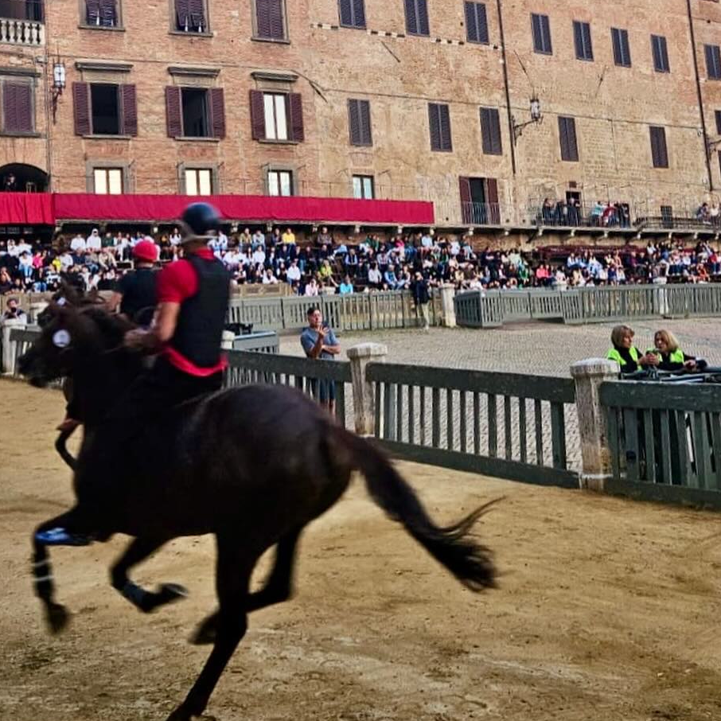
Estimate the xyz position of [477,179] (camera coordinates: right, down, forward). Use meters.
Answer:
(5.79, -8.98, 43.24)

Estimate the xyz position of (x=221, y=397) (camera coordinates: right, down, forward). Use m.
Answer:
(-0.68, 0.18, 4.37)

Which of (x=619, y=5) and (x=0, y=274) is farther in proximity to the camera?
(x=619, y=5)

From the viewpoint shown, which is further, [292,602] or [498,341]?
[498,341]

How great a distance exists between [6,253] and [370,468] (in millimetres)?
29535

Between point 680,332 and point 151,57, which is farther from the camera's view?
point 151,57

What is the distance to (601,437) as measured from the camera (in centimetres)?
882

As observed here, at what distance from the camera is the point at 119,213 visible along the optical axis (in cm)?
3376

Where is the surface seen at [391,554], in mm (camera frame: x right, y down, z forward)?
(246, 1486, 6927)

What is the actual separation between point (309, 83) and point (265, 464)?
123ft

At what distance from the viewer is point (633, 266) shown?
40.7 metres

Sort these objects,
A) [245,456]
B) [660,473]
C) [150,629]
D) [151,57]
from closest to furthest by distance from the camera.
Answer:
[245,456] → [150,629] → [660,473] → [151,57]

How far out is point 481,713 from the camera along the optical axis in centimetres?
406

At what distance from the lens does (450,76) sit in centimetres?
4288

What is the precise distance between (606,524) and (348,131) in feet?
114

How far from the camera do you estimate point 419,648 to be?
16.1 ft

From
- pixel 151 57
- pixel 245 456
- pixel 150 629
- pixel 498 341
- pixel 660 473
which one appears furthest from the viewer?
pixel 151 57

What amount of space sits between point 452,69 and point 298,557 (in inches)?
1568

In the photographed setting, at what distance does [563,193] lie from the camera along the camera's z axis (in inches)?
1788

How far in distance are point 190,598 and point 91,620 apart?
69 centimetres

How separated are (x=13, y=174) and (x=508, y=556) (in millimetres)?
32794

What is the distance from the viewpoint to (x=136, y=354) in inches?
190

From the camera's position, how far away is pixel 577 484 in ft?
29.5
